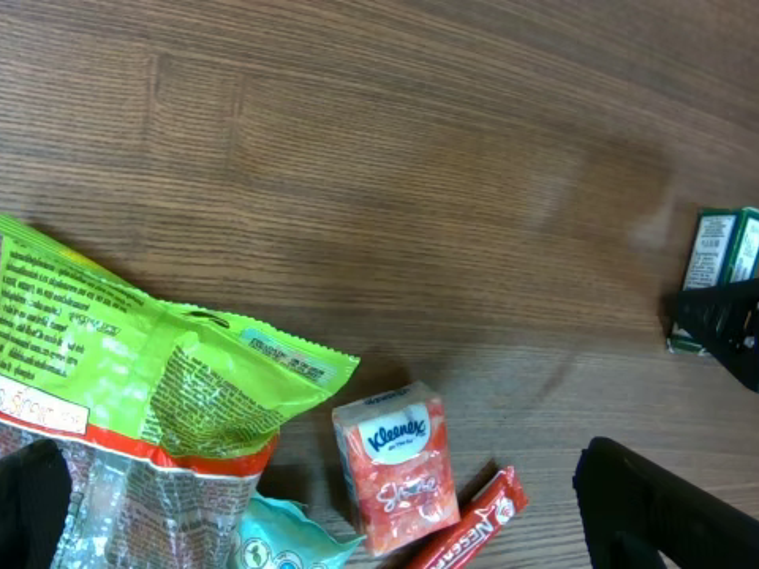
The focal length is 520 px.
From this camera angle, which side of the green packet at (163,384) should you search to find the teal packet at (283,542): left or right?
right
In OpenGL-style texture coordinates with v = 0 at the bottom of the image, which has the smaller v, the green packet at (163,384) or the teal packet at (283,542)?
the teal packet
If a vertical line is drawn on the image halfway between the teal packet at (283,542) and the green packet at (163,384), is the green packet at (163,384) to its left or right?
left
